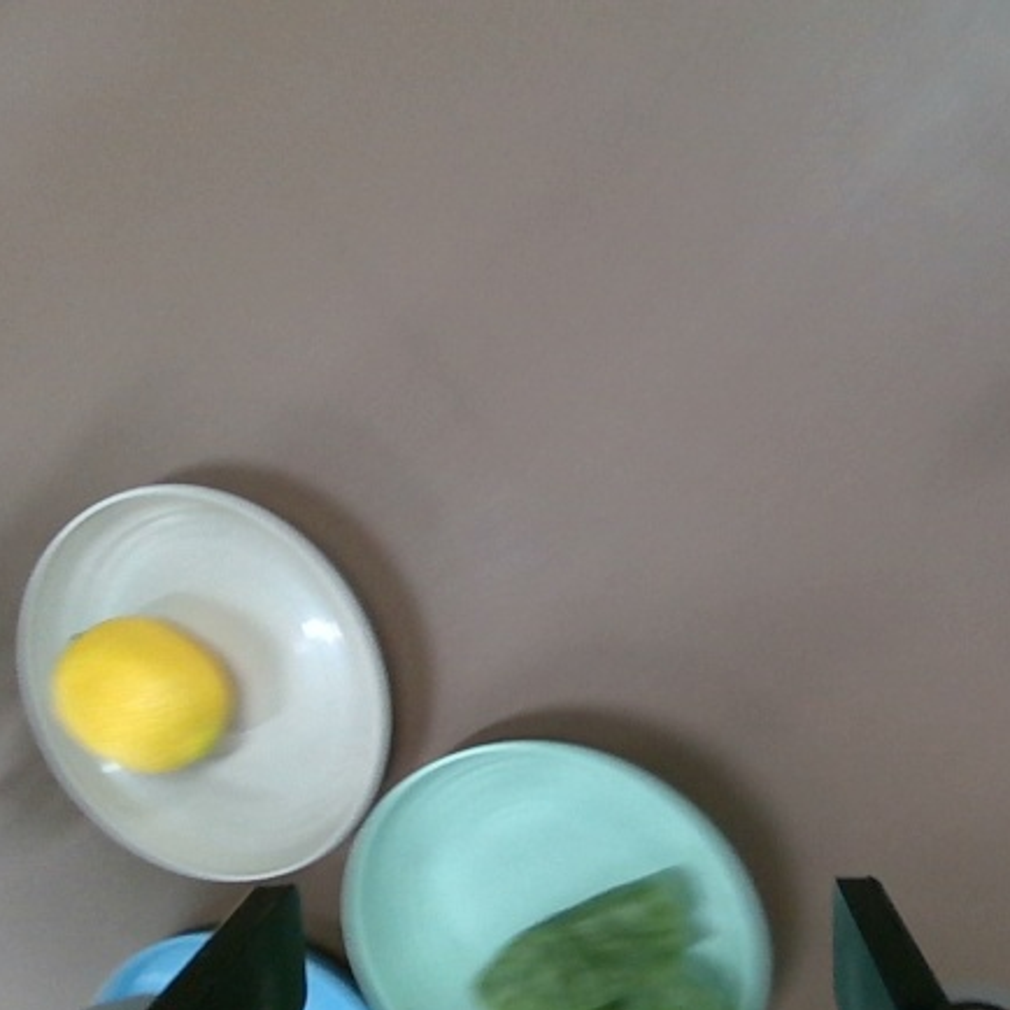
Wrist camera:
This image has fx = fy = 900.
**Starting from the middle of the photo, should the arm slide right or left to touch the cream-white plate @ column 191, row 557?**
left

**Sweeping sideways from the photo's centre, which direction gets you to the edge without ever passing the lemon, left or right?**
right

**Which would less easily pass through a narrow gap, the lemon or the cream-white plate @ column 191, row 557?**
the cream-white plate

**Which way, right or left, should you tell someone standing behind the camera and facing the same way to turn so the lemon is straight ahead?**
left

